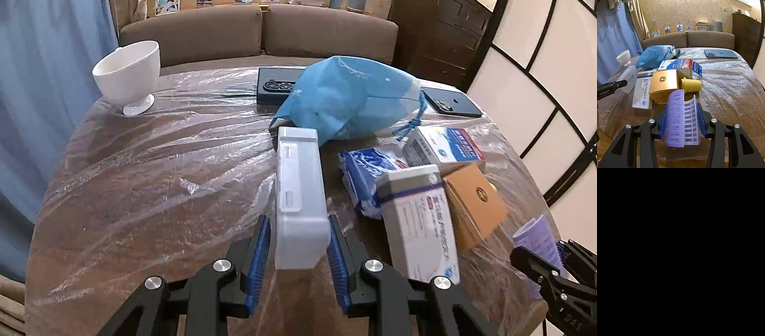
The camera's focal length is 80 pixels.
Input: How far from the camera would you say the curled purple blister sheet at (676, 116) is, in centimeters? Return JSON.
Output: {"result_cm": 9.8}
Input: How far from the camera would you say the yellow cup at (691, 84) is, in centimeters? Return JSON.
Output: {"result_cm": 15.9}
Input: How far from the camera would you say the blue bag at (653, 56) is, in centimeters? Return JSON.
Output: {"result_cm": 22.8}
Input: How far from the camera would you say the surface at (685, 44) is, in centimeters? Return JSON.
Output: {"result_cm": 134.5}
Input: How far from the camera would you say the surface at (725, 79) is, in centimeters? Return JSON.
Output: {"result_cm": 18.5}
